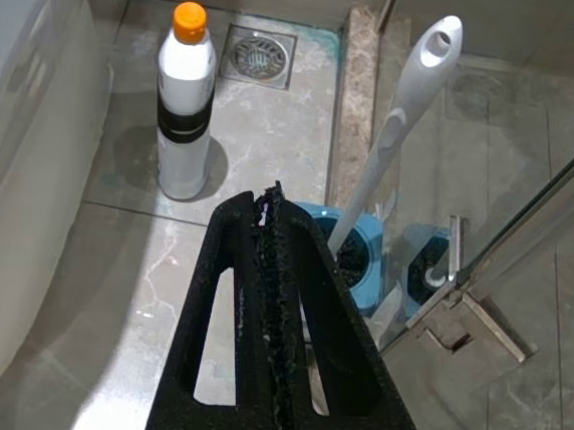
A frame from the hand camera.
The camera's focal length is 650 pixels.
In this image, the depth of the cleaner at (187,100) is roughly 25.5in.
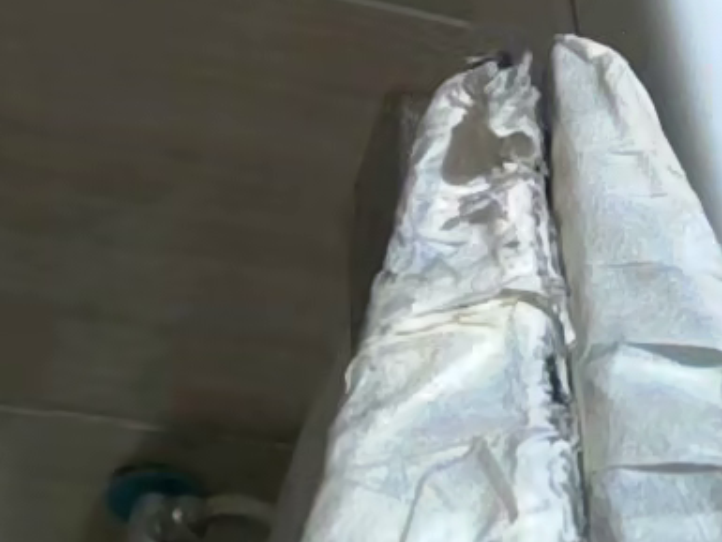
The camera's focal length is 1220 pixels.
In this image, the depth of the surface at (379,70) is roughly 18.0in.
